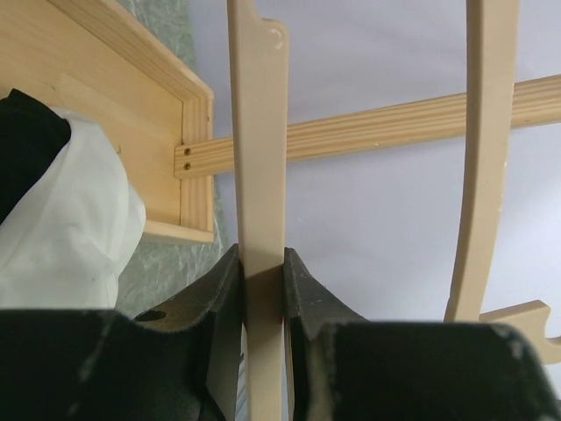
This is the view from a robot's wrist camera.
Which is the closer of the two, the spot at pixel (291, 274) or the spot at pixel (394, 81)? The spot at pixel (291, 274)
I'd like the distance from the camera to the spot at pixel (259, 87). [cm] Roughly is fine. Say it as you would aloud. Nine centimetres
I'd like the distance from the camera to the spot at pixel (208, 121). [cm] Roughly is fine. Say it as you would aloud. Fifty-one centimetres
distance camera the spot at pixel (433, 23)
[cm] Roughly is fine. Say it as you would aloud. Fifty-one centimetres
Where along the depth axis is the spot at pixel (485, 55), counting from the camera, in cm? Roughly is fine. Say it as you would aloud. Eleven centimetres
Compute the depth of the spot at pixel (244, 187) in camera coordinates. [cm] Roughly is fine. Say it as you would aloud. Eleven centimetres
